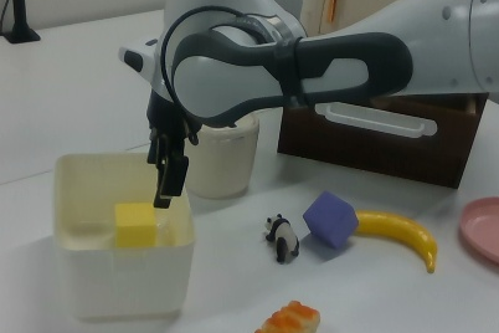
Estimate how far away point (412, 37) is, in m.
0.68
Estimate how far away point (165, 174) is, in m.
0.96
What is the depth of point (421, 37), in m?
0.67
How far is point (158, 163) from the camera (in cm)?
98.7
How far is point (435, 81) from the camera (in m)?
0.69
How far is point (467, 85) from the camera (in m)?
0.69
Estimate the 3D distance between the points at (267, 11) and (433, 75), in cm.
21.9
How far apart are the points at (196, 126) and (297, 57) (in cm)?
27.5
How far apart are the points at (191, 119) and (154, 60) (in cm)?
8.9
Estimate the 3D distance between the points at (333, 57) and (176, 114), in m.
0.29
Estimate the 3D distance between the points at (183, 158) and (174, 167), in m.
0.01
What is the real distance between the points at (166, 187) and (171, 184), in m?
0.01
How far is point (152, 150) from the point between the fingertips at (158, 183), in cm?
4.9
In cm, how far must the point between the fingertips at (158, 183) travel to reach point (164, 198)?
6.1
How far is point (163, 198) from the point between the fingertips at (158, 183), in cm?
6.1
